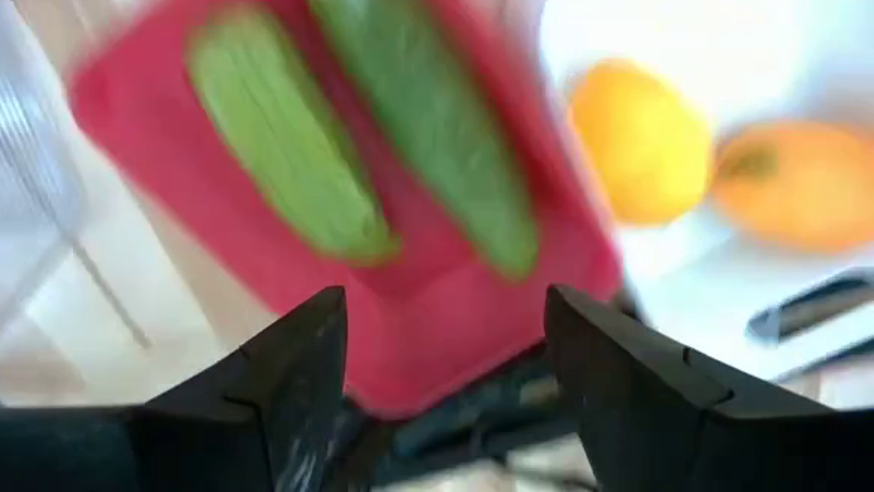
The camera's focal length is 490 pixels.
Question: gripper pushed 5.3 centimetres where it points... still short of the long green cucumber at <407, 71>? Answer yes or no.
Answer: Yes.

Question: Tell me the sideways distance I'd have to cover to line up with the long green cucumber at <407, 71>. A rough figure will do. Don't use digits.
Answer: One centimetre left.

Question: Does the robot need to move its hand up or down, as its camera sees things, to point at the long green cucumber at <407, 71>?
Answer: Up.

